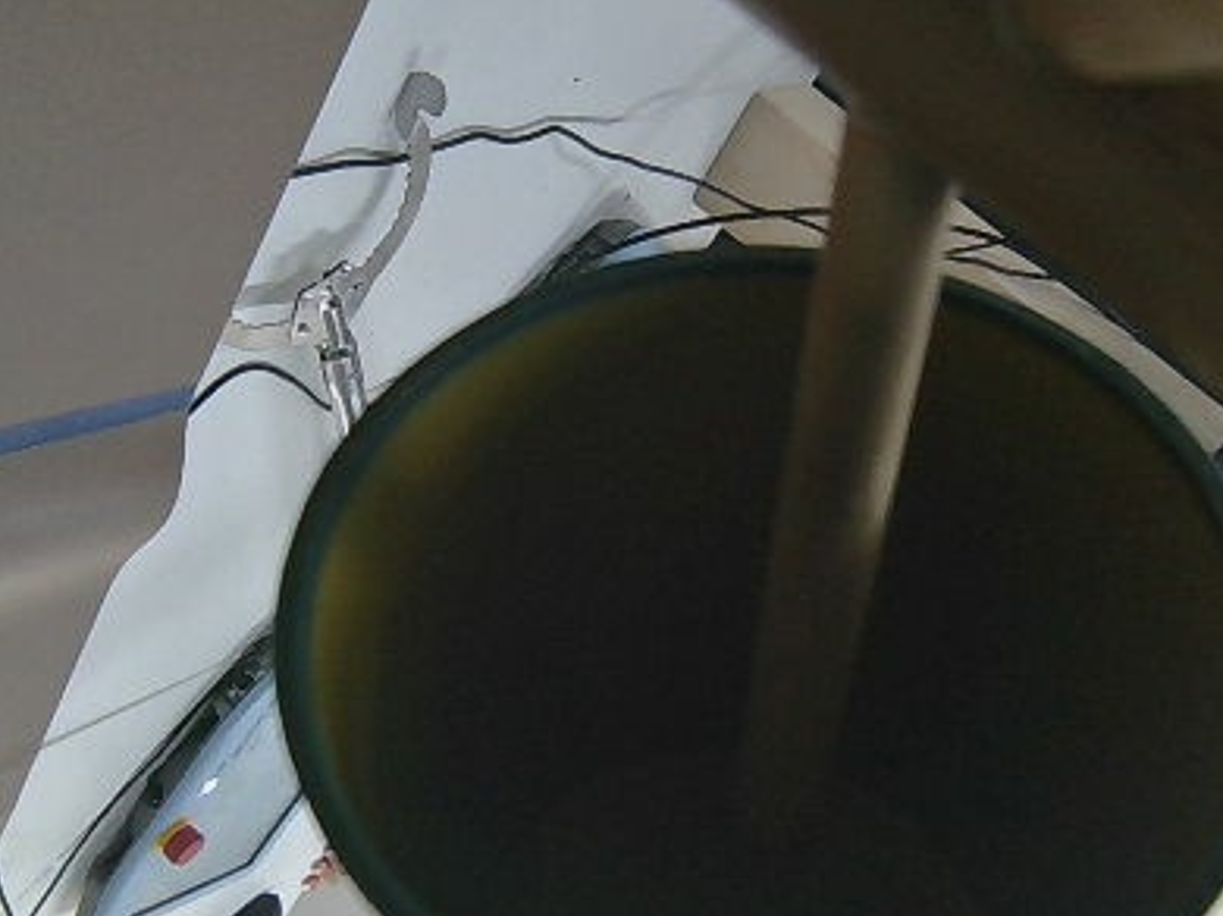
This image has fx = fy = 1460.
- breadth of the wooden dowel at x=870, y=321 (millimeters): 10
